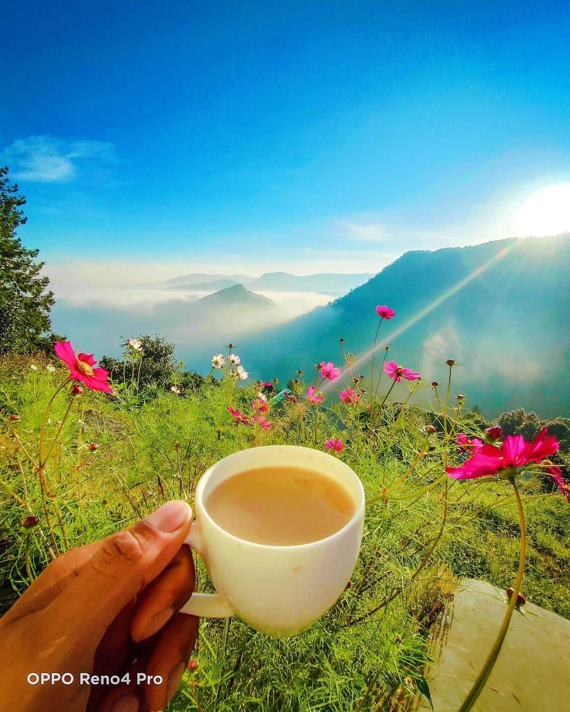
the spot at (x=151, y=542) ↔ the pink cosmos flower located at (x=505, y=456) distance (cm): 19.7
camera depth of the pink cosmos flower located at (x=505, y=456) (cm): 22.7
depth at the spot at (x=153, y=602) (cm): 25.4
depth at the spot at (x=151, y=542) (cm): 23.8
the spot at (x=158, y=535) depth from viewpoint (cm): 24.1
